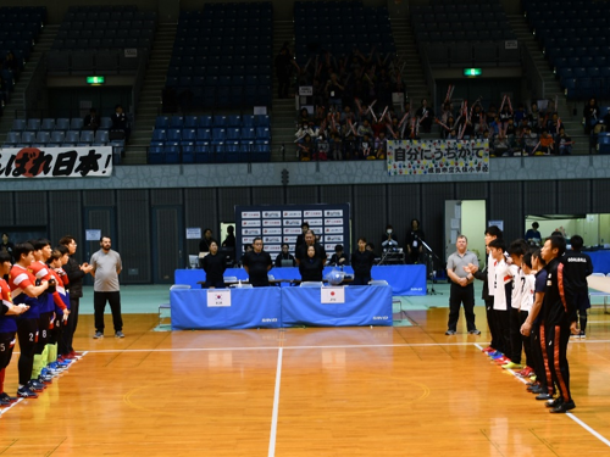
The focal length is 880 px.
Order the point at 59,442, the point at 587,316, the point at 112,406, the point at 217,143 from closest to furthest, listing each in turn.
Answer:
the point at 59,442, the point at 112,406, the point at 587,316, the point at 217,143

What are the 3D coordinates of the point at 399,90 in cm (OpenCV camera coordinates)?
(300, -439, 2794)

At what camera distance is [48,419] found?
10.3 m

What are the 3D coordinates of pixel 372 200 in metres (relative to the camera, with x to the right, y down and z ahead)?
(1.99, -0.83, 25.98)

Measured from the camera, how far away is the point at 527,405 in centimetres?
1067

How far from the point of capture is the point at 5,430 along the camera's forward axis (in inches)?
386

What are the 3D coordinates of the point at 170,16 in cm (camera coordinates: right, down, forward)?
(-522, -822, 3367)

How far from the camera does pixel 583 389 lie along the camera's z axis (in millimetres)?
11585

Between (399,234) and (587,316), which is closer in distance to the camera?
(587,316)

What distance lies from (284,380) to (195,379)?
130cm

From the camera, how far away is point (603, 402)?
10.8m

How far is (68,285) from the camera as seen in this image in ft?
46.0

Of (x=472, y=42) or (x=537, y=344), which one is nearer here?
(x=537, y=344)

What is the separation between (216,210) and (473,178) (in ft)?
24.9

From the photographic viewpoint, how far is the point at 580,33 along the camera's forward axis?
102 ft

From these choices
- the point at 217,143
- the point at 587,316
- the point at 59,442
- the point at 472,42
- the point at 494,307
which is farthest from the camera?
the point at 472,42

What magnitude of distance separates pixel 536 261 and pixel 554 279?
1.78 feet

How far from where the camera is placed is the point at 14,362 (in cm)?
1407

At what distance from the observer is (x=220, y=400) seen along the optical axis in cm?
1124

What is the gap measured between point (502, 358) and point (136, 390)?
5.53 m

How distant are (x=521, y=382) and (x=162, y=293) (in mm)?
14429

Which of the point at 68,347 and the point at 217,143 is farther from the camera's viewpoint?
the point at 217,143

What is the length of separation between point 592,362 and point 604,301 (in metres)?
6.63
